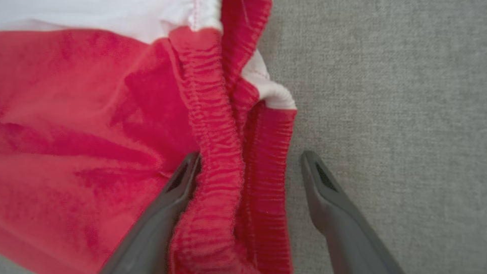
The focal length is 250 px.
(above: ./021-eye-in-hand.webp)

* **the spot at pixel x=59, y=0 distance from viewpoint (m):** 0.119
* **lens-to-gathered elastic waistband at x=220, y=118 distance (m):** 0.082
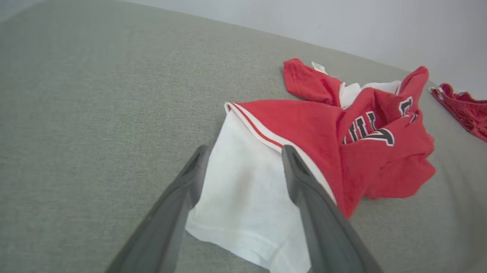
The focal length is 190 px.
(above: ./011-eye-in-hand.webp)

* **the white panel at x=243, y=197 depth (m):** 0.145
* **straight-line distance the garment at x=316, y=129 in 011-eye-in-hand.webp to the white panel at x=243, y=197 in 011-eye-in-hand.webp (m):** 0.086
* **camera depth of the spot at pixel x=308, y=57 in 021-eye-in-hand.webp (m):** 0.101
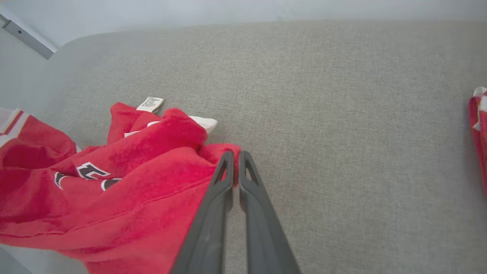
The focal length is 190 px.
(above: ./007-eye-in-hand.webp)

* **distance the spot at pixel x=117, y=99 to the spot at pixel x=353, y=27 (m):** 0.362
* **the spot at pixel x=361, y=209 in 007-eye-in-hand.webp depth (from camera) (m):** 0.163
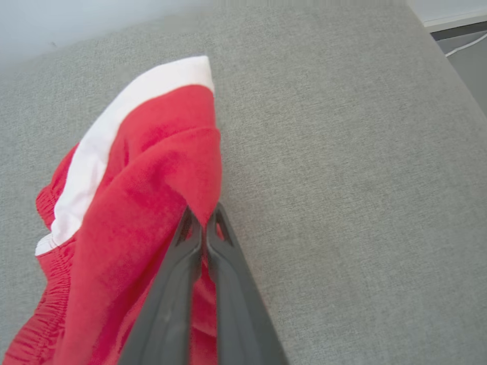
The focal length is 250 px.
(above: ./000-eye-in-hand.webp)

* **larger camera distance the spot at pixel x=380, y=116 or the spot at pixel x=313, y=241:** spot at pixel x=380, y=116
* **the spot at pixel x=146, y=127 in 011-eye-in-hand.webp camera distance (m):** 0.178
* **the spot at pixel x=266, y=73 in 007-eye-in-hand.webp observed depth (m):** 0.243
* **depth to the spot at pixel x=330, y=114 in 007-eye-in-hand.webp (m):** 0.202
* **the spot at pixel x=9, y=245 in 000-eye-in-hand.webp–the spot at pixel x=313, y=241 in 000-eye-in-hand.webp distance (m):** 0.244
